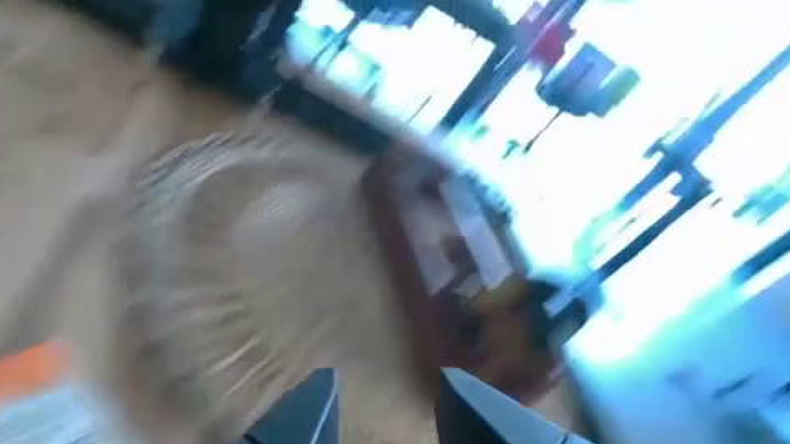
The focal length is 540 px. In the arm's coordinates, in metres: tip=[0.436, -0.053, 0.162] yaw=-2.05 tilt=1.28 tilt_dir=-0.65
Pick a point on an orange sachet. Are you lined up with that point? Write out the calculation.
Orange sachet: pixel (7, 418)
Going straight down, the gripper lands: below the image
Gap right in the image ≈ -0.087 m
Gap up in the image ≈ 0.068 m
Image right, in the arm's axes = (cos(yaw), sin(yaw)) = (cos(-2.05), sin(-2.05)) = (-0.461, -0.887)
Image up, in the arm's axes = (-sin(yaw), cos(yaw)) = (0.887, -0.461)
Move = gap right · image right + gap up · image up = -0.087 · (-0.461, -0.887) + 0.068 · (0.887, -0.461) = (0.100, 0.046) m
Goal = tip + move = (0.436, -0.053) + (0.100, 0.046) = (0.536, -0.007) m
Length of the move = √(0.100² + 0.046²) = 0.110 m
Lined up (within 0.02 m)? 0.110 ≥ 0.02, so no
